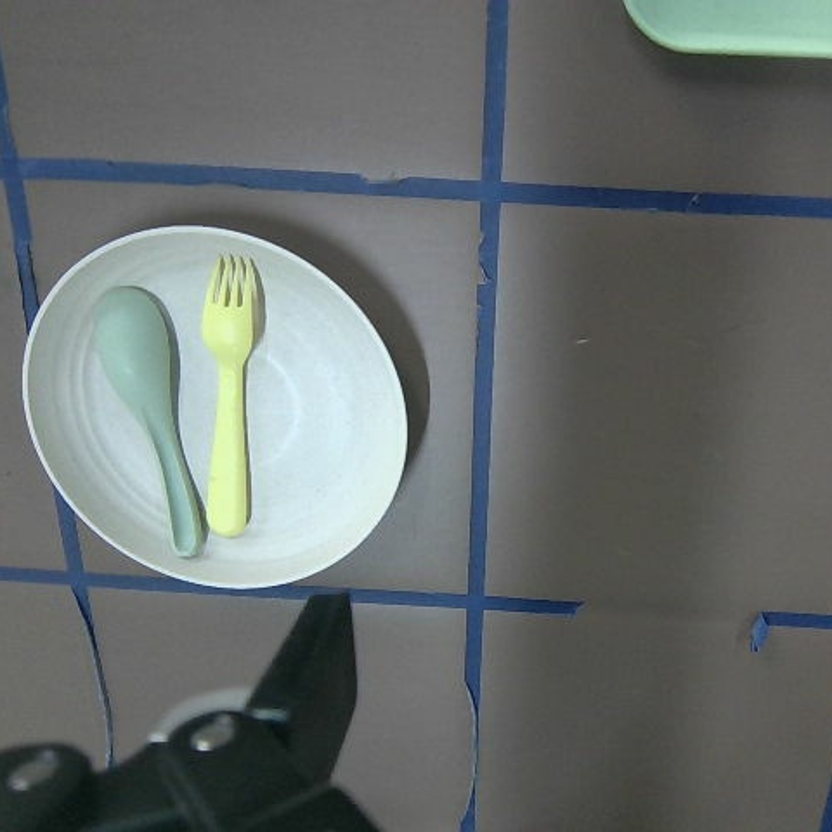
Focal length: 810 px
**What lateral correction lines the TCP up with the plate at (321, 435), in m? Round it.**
Left by 0.14 metres.

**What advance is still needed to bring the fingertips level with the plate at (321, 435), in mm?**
284 millimetres.

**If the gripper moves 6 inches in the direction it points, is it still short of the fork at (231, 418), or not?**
Yes.

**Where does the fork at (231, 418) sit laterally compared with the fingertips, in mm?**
Left by 182 millimetres.

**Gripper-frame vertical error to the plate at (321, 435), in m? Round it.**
Down by 0.03 metres.

